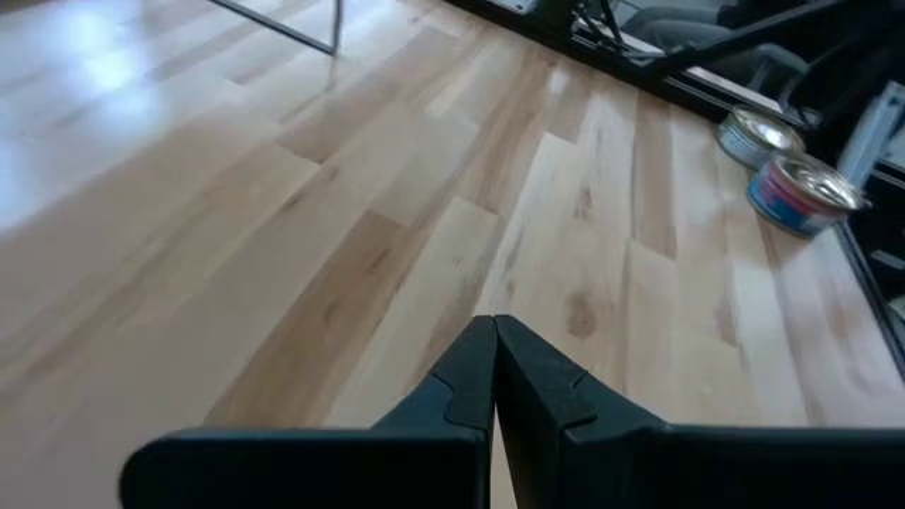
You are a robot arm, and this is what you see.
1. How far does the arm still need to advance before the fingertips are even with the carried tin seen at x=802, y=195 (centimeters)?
approximately 31.4 centimeters
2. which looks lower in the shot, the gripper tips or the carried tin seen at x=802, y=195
the gripper tips
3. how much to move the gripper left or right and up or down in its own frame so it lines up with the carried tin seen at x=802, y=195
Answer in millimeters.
right: 307 millimeters and down: 32 millimeters
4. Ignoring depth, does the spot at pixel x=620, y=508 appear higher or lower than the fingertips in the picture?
lower
